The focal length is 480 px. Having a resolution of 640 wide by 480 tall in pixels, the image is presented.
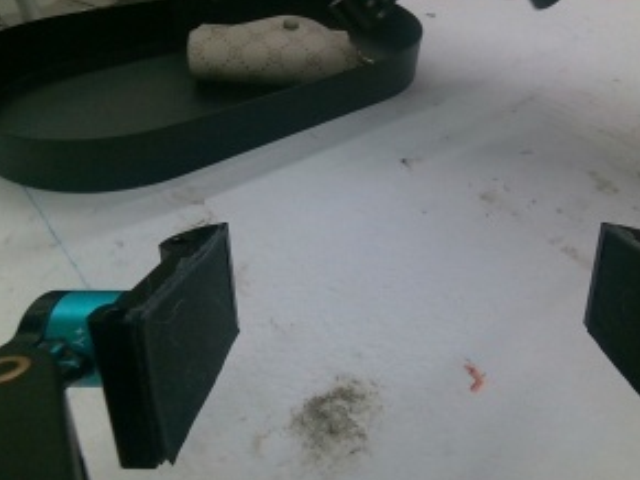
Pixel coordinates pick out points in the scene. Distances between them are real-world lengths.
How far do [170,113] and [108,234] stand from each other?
107 mm

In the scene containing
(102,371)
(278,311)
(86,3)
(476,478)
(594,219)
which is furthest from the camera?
(86,3)

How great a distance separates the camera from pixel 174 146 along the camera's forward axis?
245mm

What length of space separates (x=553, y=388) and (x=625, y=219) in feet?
0.407

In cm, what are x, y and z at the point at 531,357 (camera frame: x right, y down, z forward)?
(8.3, 4.6, 18.0)

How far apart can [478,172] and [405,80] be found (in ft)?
0.325

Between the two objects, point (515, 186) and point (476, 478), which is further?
point (515, 186)

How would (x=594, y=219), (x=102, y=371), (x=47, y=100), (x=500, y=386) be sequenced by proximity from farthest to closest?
(x=47, y=100) > (x=594, y=219) > (x=500, y=386) > (x=102, y=371)

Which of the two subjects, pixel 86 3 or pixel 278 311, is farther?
pixel 86 3

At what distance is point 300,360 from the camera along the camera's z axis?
17.9 centimetres

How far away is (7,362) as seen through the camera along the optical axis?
6.9cm

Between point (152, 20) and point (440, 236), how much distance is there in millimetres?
263

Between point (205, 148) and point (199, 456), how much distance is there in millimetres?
156

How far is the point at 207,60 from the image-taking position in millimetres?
305

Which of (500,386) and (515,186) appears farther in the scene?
(515,186)

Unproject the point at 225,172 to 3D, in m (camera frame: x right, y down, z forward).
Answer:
(-0.049, -0.035, 0.259)

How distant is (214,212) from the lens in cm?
23.7

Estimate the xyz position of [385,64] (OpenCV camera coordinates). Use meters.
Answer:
(0.042, -0.111, 0.301)

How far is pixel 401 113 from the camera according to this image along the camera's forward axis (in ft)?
1.018

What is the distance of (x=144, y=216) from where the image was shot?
233mm

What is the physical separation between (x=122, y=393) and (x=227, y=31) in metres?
0.286

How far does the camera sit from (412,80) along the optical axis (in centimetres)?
34.2

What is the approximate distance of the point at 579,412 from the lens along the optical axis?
0.163 metres
